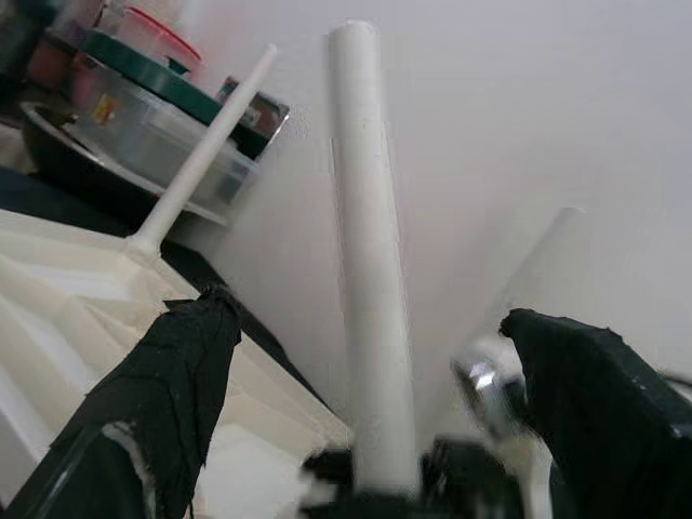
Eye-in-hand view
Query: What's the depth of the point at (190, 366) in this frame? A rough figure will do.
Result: 7 centimeters
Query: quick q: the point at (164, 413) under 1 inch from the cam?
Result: no
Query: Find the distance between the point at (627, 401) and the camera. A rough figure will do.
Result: 7 centimeters
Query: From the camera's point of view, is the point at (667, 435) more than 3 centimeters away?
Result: yes
